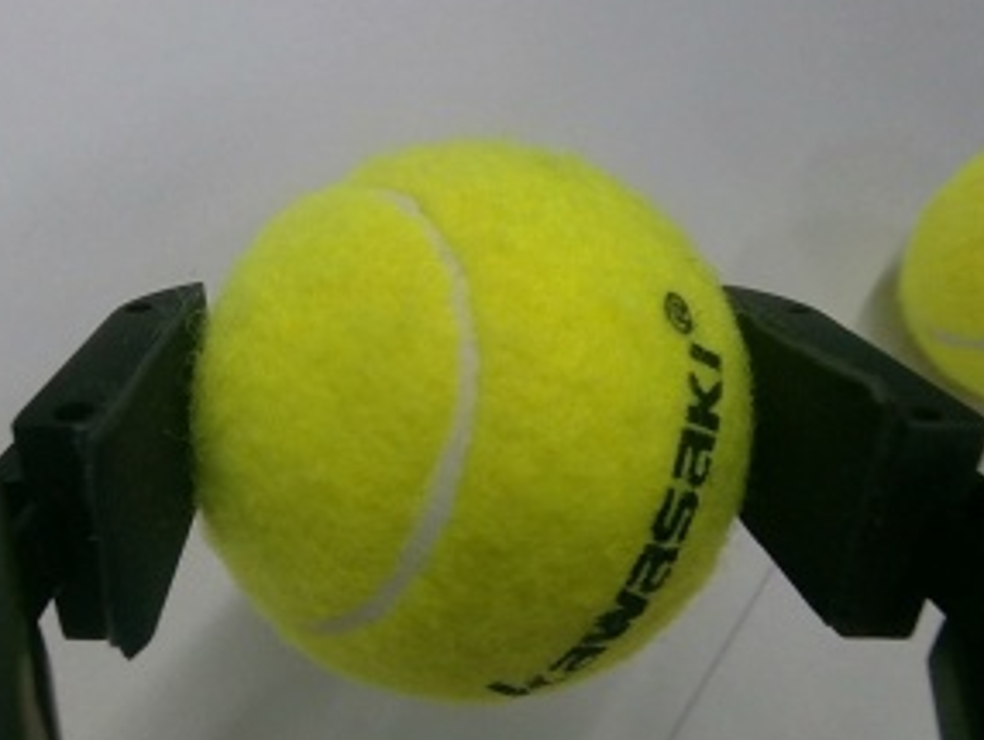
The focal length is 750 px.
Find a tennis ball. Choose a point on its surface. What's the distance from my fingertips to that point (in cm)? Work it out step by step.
Where the fingertips would meet: at (441, 370), depth ≈ 10.8 cm
Tennis ball: at (473, 390), depth ≈ 5.8 cm
Ahead = object depth - fingertip depth = 5.8 - 10.8 = -5.0 cm
Right of the fingertips ≈ 0.0 cm
Down from the fingertips ≈ 0.4 cm
Total distance = √(ahead² + right² + down²) = √((-5.0)² + 0.0² + 0.4²) = 5.0 cm
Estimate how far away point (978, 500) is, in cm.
7.3
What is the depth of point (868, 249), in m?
0.207
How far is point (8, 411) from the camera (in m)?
0.156
